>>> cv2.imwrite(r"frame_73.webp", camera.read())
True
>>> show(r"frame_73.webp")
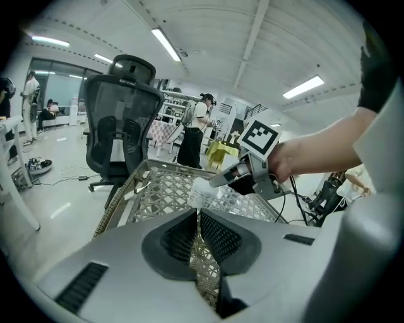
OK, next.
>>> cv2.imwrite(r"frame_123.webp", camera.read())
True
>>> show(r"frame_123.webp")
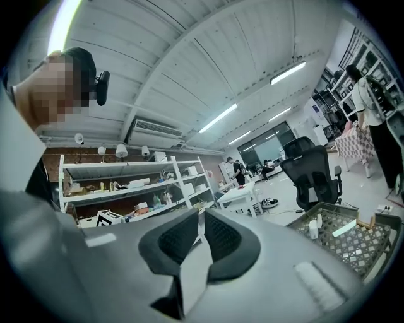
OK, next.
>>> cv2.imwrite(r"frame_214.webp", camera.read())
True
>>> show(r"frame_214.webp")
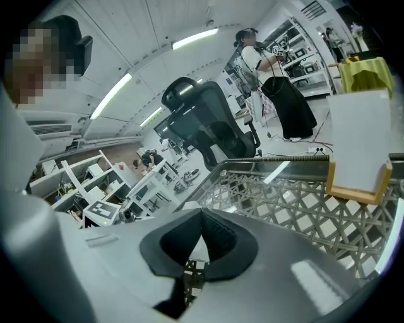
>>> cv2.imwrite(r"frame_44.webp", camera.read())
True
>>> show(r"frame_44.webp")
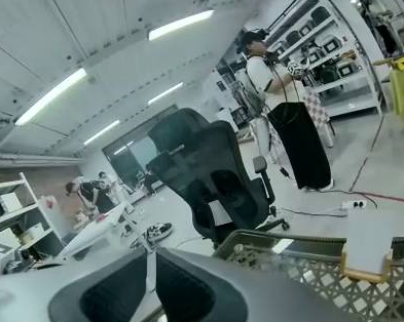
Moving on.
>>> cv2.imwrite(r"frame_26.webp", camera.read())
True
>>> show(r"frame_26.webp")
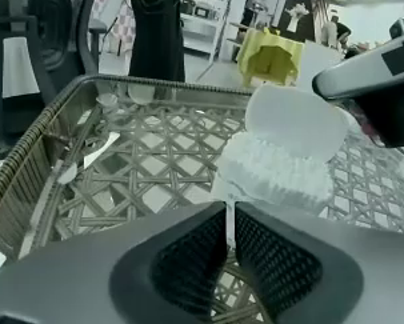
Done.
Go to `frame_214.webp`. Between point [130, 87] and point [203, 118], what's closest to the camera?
point [203, 118]
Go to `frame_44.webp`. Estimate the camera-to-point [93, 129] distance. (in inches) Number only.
141.3
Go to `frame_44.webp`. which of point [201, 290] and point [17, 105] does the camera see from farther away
point [17, 105]
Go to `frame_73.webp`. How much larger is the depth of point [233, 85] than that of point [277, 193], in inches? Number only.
105.7
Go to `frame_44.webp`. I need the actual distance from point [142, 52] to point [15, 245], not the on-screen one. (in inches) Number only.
142.0
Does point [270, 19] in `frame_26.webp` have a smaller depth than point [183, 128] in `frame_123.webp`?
no
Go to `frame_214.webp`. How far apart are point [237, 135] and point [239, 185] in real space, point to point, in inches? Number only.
19.9
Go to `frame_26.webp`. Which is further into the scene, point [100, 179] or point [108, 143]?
point [108, 143]
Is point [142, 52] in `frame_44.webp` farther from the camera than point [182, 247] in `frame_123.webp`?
yes
